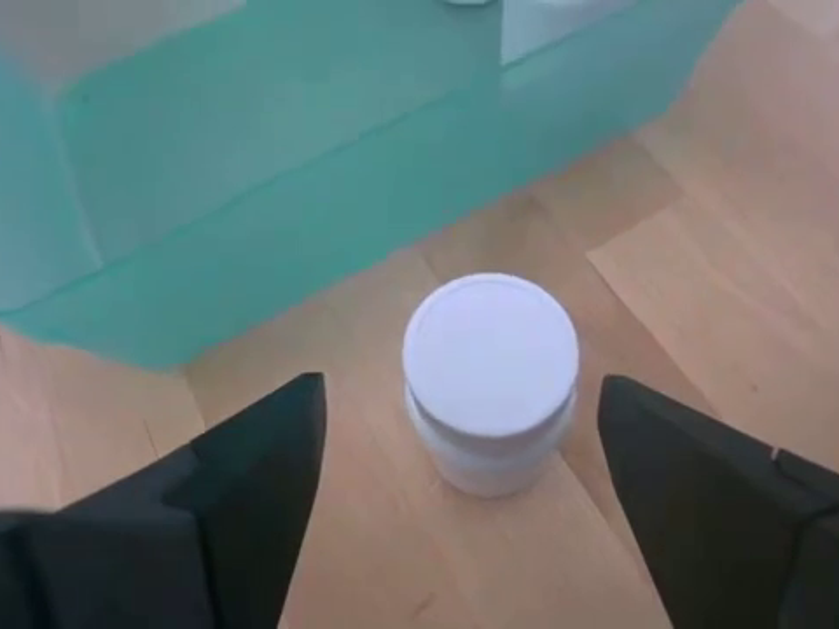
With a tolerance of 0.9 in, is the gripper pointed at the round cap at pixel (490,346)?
Yep.

